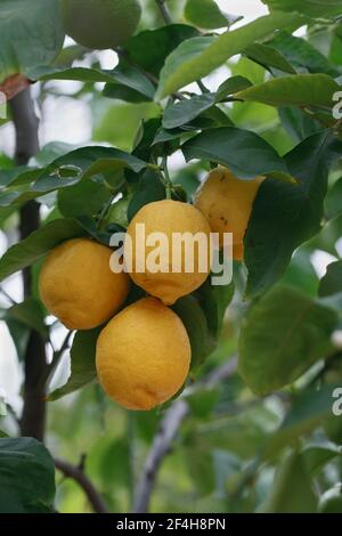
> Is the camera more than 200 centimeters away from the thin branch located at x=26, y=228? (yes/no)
no
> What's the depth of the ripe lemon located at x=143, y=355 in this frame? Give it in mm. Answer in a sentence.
Seen from the camera, the ripe lemon located at x=143, y=355 lies at a depth of 938 millimeters.
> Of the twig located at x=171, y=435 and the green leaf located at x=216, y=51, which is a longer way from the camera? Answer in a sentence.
As for the twig located at x=171, y=435 and the green leaf located at x=216, y=51, the farther away is the twig.
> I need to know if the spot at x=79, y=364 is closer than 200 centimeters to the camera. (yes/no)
yes
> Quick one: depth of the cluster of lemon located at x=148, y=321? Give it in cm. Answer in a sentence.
The cluster of lemon located at x=148, y=321 has a depth from the camera of 95 centimeters.
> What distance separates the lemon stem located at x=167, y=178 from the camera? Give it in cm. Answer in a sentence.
From where the picture was taken, the lemon stem located at x=167, y=178 is about 100 centimeters away.
